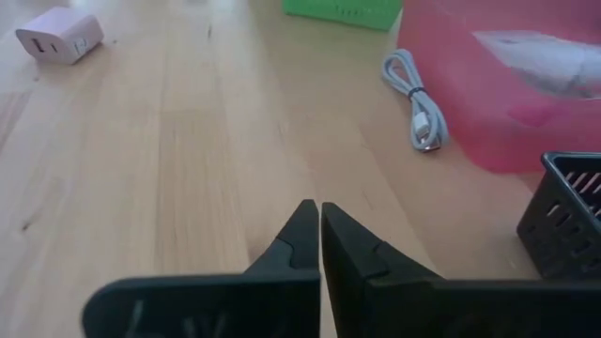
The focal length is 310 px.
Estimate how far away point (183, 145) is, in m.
0.20
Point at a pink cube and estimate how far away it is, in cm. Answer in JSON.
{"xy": [60, 35], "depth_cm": 23.9}
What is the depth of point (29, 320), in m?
0.13
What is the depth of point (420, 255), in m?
0.16
